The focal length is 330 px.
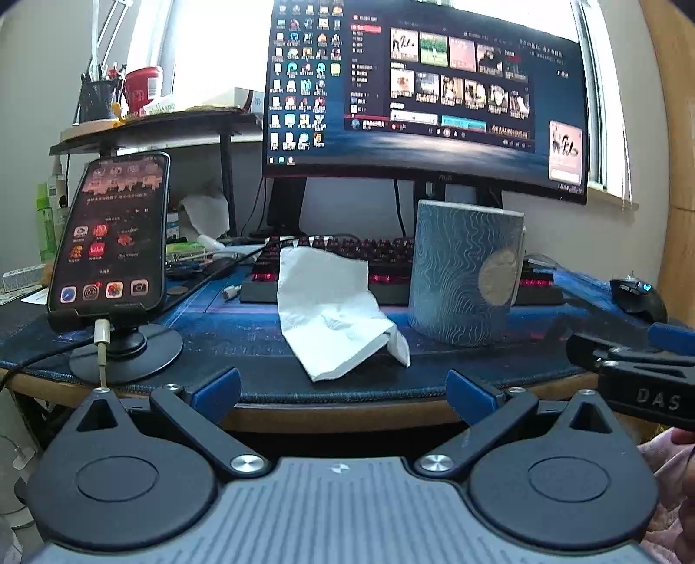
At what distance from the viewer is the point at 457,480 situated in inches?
2.15

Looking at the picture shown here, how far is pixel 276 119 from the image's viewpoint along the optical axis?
0.44m

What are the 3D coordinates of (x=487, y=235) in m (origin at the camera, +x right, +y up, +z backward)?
(0.091, 0.035, -0.189)

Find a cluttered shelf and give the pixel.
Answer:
(143, 122)

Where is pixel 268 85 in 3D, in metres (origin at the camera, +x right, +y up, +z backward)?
(-0.117, 0.319, -0.419)

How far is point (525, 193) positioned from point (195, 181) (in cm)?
61.6

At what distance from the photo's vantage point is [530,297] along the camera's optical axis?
0.30 meters

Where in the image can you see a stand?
[153, 351]

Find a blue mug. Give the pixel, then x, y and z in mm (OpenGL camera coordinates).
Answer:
[464,273], at (78, 11, -199)

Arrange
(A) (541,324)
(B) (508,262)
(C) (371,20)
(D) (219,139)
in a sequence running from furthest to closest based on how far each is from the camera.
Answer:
(D) (219,139) > (C) (371,20) > (A) (541,324) > (B) (508,262)

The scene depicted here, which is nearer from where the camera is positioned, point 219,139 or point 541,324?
point 541,324

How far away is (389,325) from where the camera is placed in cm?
17.9

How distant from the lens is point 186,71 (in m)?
0.62

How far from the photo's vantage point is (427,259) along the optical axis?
0.711 feet

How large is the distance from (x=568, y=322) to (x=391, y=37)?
0.49 metres

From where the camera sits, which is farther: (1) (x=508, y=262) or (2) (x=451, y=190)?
(2) (x=451, y=190)

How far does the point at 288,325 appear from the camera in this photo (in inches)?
8.96

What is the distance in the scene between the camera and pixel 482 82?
1.410 ft

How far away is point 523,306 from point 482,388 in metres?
0.24

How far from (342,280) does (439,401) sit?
147mm

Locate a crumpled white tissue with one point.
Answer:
(339, 312)
